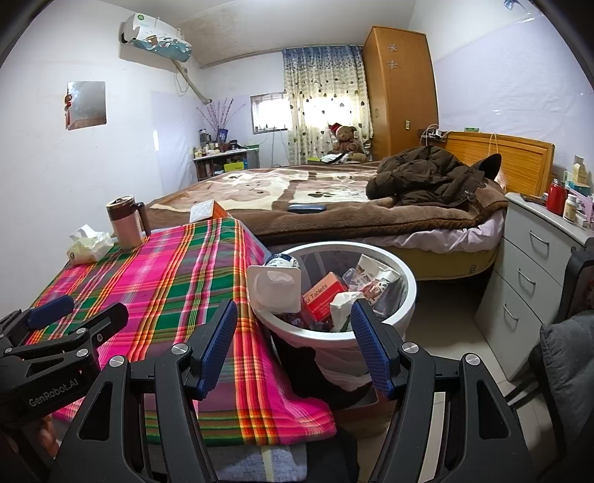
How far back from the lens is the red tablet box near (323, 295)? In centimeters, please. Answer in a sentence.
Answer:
From the viewpoint of this photo, the red tablet box near (323, 295) is 35.2 centimeters away.
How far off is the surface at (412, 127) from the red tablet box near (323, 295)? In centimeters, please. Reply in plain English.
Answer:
Straight-line distance, the red tablet box near (323, 295) to the surface at (412, 127): 204.4 centimeters.
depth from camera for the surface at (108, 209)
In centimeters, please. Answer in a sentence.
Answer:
The photo places the surface at (108, 209) at a depth of 44.1 centimeters.
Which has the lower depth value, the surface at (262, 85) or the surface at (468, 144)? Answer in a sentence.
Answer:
Of the surface at (262, 85) and the surface at (468, 144), the shallower in depth is the surface at (468, 144).
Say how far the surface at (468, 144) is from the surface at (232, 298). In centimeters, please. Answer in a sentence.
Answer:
The actual distance between the surface at (468, 144) and the surface at (232, 298) is close to 171.3 centimeters.
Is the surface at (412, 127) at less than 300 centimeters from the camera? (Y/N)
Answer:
Y
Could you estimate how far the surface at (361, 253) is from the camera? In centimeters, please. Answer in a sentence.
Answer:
Seen from the camera, the surface at (361, 253) lies at a depth of 40.5 centimeters.
